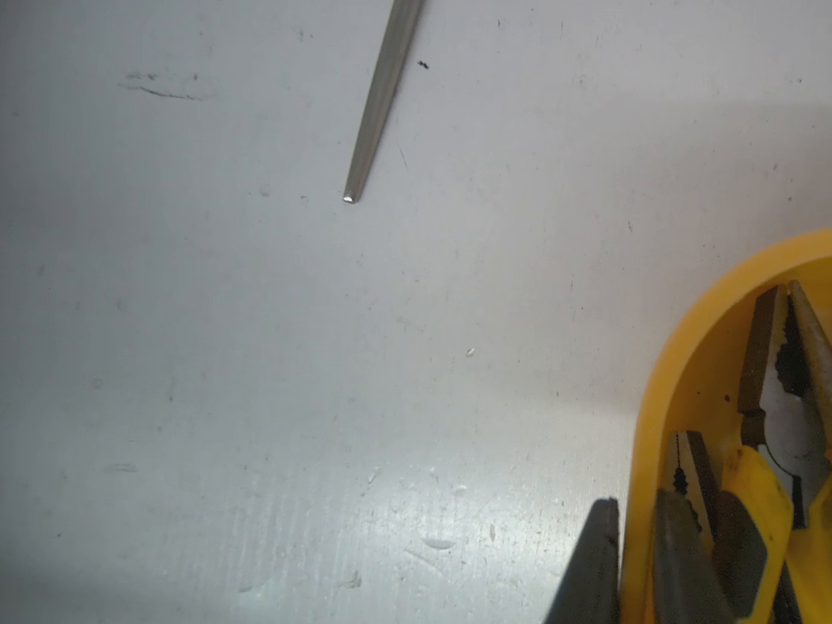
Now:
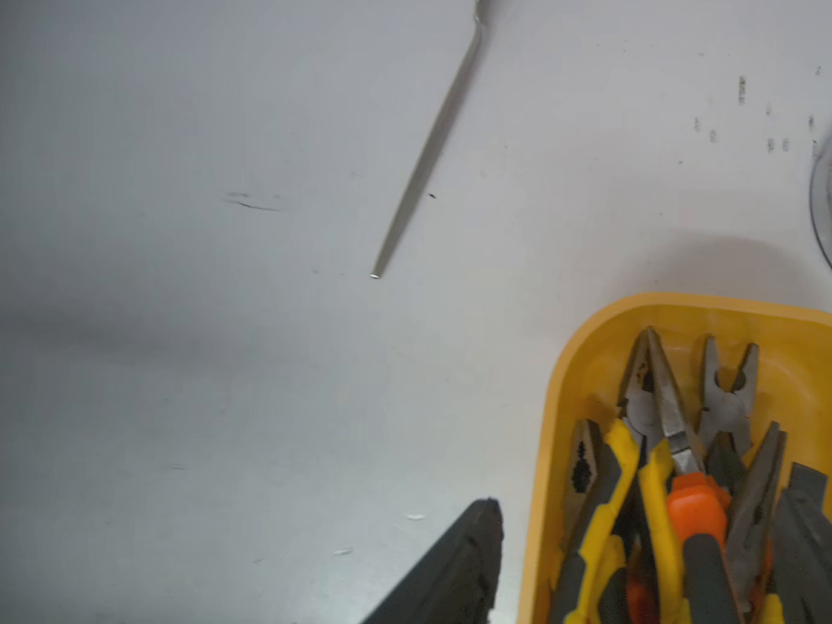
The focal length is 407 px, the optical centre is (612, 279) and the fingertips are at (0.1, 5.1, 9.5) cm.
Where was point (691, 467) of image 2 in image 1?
out of view
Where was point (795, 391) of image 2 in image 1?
out of view
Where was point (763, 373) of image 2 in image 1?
out of view
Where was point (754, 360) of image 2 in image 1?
out of view
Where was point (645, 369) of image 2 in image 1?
[791, 356]
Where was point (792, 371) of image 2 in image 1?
out of view
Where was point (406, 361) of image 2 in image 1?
[407, 327]
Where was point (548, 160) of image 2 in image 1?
out of view
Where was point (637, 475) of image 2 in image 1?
[788, 552]
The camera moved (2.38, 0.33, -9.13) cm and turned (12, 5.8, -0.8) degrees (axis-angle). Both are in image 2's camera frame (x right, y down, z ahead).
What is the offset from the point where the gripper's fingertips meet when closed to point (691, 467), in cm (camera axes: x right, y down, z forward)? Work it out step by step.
In image 1: out of view, so can't triangulate
Estimated depth ≈ 17.4 cm
Right of the camera ≈ 3.3 cm
Down from the camera ≈ 7.5 cm
From the fingertips = (right, down, depth) - fingertips = (3.3, 7.5, 17.4) - (0.1, 5.1, 9.5) = (3.2, 2.4, 7.9) cm
Would the fingertips close on that exact spot? no
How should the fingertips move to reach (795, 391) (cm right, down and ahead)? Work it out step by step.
In image 1: out of view, so can't triangulate
Estimated depth ≈ 23.6 cm
Right of the camera ≈ 10.6 cm
Down from the camera ≈ 6.0 cm
From the fingertips = (right, down, depth) - fingertips = (10.6, 6.0, 23.6) - (0.1, 5.1, 9.5) = (10.5, 0.9, 14.1) cm
Would the fingertips close on that exact spot? no
